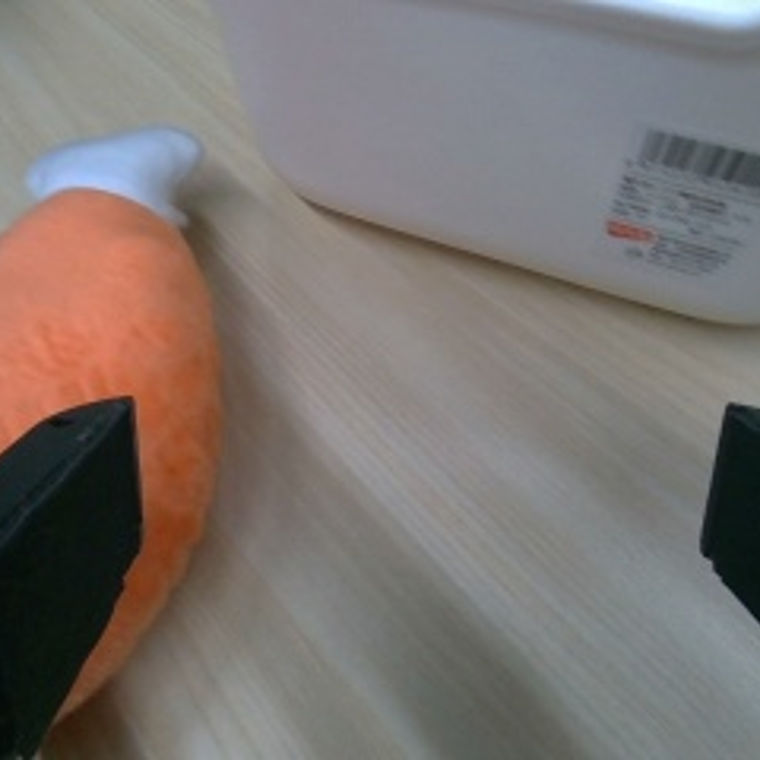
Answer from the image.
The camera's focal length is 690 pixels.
Prompt: How wide must the gripper open to fit around the small label near (698, 185), in meters?
Response: 0.027 meters

Prompt: What's the camera depth reading for the orange plush toy near (68, 324)?
(1) 0.056 meters
(2) 0.141 meters
(3) 0.089 meters
Response: 2

Prompt: how far away is the small label near (698, 185) from the camera in this shot
(1) 0.053 meters
(2) 0.083 meters
(3) 0.208 meters
(4) 0.132 meters
Response: 4

